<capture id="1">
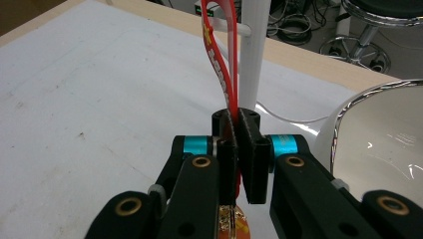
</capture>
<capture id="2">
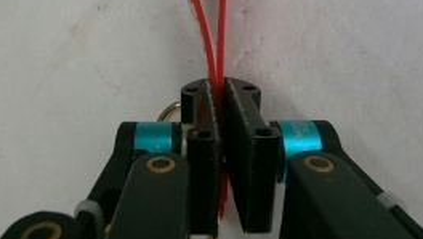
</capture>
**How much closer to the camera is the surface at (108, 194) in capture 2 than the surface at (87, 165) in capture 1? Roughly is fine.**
182 mm

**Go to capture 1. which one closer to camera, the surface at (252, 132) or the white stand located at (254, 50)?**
the surface at (252, 132)

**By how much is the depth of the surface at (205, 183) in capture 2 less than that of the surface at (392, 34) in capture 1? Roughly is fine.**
1214 mm

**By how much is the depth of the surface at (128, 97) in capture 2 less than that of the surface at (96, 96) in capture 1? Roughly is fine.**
192 mm

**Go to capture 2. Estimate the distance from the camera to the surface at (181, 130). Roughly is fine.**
around 90 mm

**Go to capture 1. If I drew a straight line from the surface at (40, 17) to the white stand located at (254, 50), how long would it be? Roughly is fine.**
around 535 mm

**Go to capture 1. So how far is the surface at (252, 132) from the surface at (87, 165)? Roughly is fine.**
around 242 mm

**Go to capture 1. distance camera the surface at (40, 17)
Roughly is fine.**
around 474 mm

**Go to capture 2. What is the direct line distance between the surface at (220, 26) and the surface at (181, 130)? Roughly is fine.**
around 50 mm

